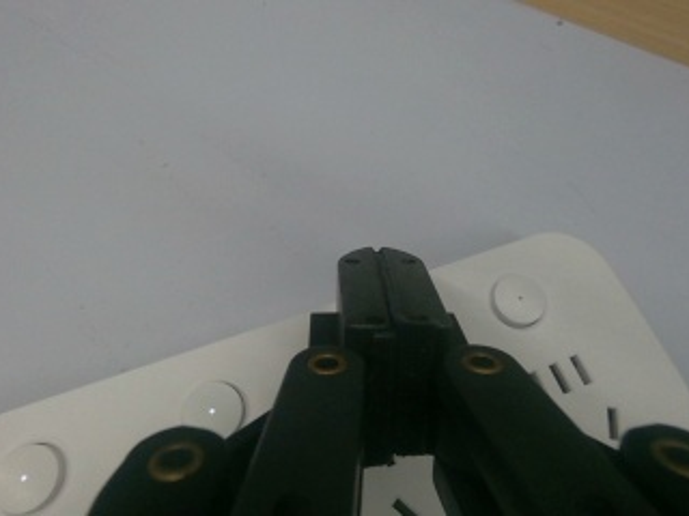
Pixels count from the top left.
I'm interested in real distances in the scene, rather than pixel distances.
**Question:** Let me check the distance from pixel x=108, y=345 to pixel x=33, y=190. Tell me briefly.
**Answer:** Straight line: 6.8 centimeters.

**Question:** How far off is pixel x=22, y=102 from whoever took this picture? Answer in a sentence.
**Answer:** Its depth is about 18.1 centimeters.

**Question:** Estimate the depth separation of the strip @ x=614, y=291 relative to pixel x=283, y=489. Tell me briefly. Write can't see it for anything that's not in the picture.
**Answer:** Roughly 8.2 centimeters farther from the camera.

